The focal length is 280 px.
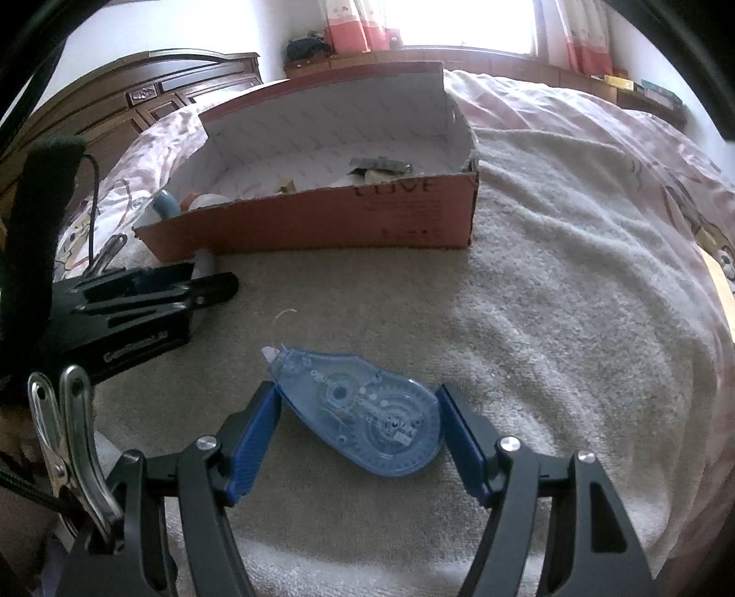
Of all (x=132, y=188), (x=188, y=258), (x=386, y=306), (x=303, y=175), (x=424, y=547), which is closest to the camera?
(x=424, y=547)

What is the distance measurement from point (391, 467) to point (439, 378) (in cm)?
4.8

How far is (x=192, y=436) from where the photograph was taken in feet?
0.422

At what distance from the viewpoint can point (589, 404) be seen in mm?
95

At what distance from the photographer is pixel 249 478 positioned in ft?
0.236

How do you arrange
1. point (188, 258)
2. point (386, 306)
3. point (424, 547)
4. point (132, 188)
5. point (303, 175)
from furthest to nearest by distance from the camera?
point (132, 188)
point (303, 175)
point (188, 258)
point (386, 306)
point (424, 547)

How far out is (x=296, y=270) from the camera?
0.581ft

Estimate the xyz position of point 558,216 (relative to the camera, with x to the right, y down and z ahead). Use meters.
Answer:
(0.153, -0.073, 0.162)

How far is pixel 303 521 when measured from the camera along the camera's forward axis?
0.323ft

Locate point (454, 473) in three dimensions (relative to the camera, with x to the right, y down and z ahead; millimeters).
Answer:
(42, 67, 99)

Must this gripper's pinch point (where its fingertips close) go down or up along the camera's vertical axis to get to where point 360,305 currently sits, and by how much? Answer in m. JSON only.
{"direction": "up", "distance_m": 0.041}

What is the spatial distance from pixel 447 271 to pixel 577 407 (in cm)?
10.4

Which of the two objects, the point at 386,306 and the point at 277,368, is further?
the point at 386,306

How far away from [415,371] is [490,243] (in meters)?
0.096

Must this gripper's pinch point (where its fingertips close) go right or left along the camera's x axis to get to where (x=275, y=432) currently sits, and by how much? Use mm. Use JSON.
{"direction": "left", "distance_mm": 39}

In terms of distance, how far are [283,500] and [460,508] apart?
78mm

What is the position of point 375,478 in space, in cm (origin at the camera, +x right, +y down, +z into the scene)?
(0.9, 7.0, 10.5)

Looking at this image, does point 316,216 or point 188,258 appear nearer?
point 316,216

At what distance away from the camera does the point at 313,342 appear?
14.6cm

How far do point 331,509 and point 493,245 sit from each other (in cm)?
16.9

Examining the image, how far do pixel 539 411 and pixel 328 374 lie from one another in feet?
0.320

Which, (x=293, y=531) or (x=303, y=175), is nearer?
(x=293, y=531)

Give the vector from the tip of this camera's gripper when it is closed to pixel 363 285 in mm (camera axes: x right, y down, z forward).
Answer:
(4, -53, 31)

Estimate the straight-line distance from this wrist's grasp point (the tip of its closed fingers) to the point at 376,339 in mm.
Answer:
28

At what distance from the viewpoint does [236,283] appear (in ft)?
0.579

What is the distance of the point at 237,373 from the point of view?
145 mm

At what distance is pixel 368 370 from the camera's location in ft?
0.363
